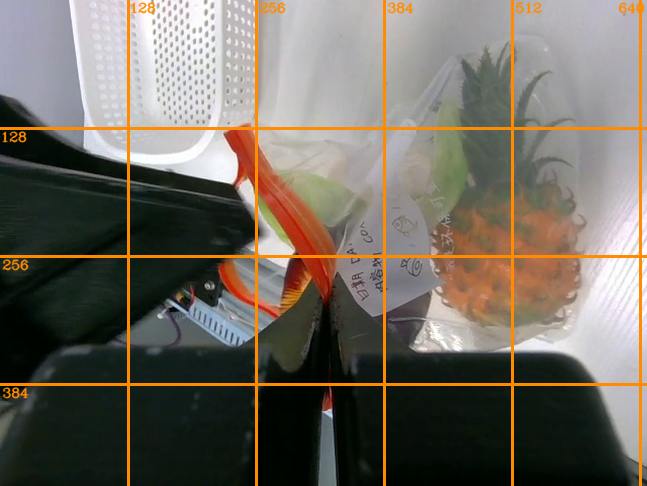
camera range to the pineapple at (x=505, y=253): 31.9 centimetres.
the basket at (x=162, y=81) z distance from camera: 48.6 centimetres.
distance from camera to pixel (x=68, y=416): 3.0 centimetres.
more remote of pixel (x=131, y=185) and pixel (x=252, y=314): Pixel (x=252, y=314).
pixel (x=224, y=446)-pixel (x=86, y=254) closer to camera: Pixel (x=224, y=446).
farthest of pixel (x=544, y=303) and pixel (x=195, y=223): Pixel (x=544, y=303).
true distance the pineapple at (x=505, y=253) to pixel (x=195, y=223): 27.0 centimetres.
